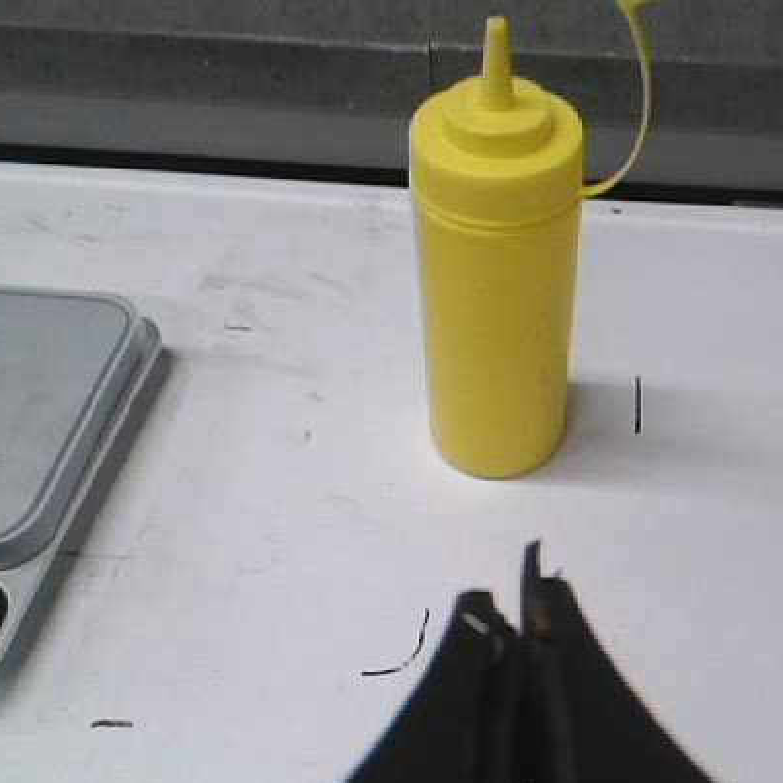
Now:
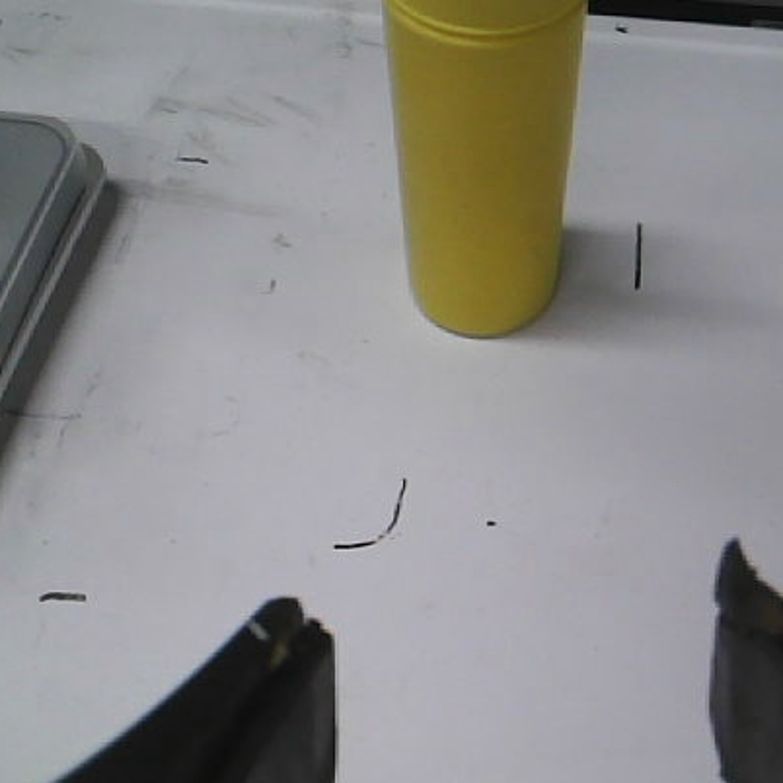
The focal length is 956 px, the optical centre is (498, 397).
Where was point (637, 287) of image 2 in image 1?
[637, 432]
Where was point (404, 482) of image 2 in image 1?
[426, 612]
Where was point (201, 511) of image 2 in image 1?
[240, 643]
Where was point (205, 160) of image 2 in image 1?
[248, 328]
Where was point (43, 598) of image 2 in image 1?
[94, 725]
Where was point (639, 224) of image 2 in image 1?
[638, 377]
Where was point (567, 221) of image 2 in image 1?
[572, 376]
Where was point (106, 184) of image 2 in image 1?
[161, 350]
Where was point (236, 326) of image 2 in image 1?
[274, 473]
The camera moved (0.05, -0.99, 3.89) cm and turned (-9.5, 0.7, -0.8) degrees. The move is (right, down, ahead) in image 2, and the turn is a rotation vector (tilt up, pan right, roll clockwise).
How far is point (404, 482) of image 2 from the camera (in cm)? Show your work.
Match in image 1: (426, 612)
Lens distortion: small
With the camera's turn undone = (426, 612) rotated by (9.5, -0.7, 0.8) degrees = (414, 449)
Disparity in y = 449 - 482 = -33 px
Pixels from centre = 449 - 397 = 52 px
Depth = (focal length * move down - pixels from centre * move ahead) / disparity = (956 * (-0.99) - 52 * 3.89) / (-33) = (-946.44 - 202.28) / (-33) = -1148.72 / (-33) = 34.8 cm
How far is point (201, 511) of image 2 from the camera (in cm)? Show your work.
Match in image 1: (240, 643)
Lens distortion: small
With the camera's turn undone = (240, 643) rotated by (9.5, -0.7, 0.8) degrees = (233, 476)
Disparity in y = 476 - 511 = -35 px
Pixels from centre = 476 - 397 = 79 px
Depth = (focal length * move down - pixels from centre * move ahead) / disparity = (956 * (-0.99) - 79 * 3.89) / (-35) = (-946.44 - 307.31) / (-35) = -1253.75 / (-35) = 35.8 cm
